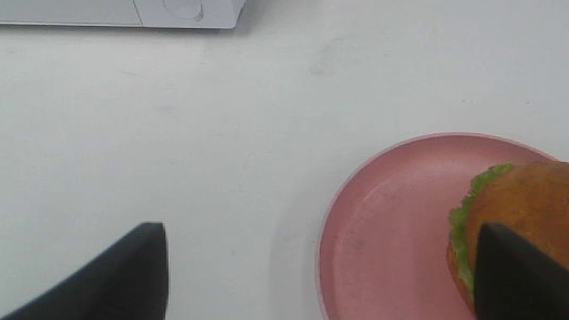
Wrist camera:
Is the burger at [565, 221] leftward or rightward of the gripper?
right
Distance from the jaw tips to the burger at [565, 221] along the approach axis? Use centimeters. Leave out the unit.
14.2
